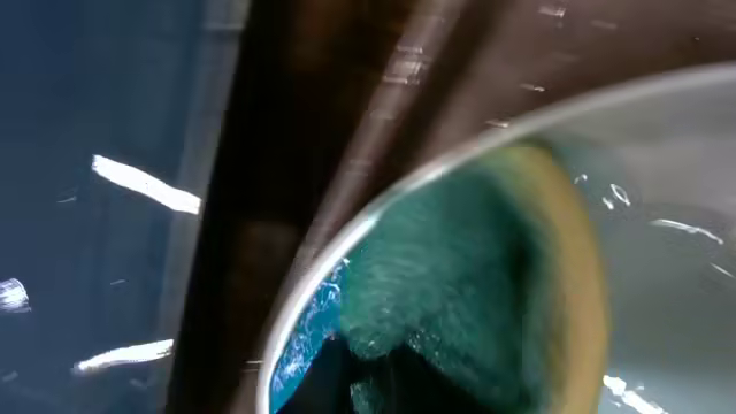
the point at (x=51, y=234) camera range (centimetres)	10
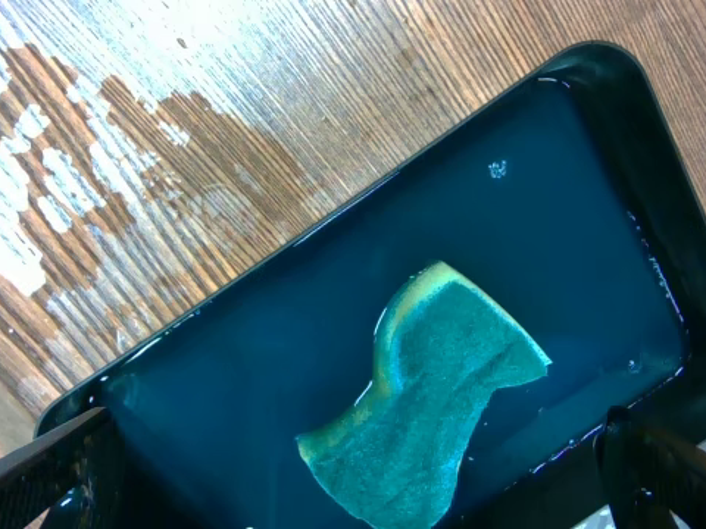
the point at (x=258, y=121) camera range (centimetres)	20
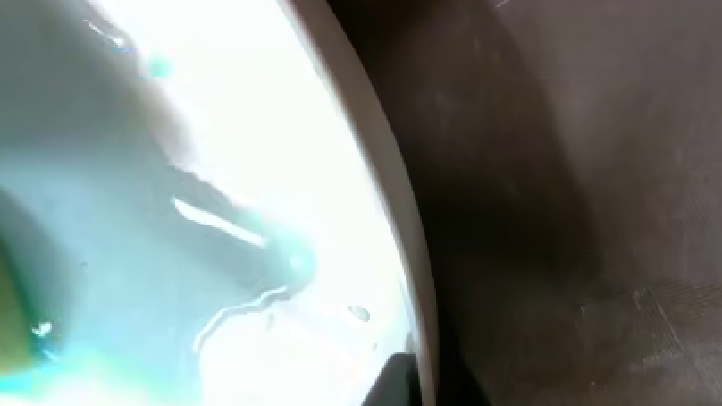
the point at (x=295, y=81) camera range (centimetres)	8
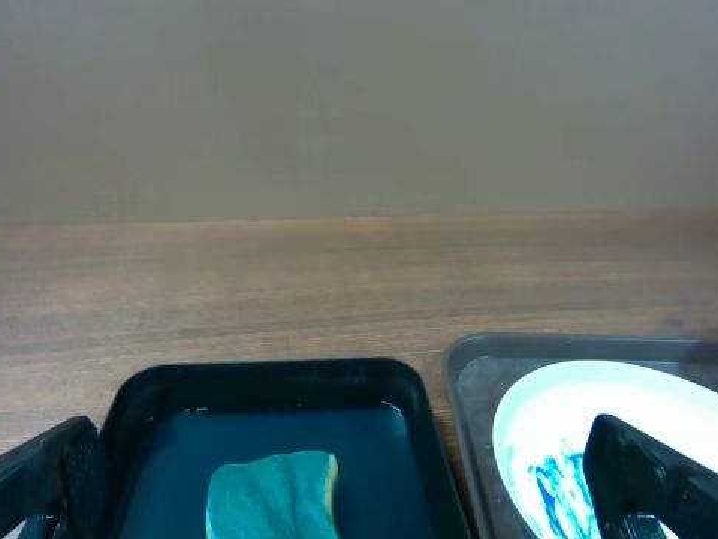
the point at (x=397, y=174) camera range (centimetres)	61
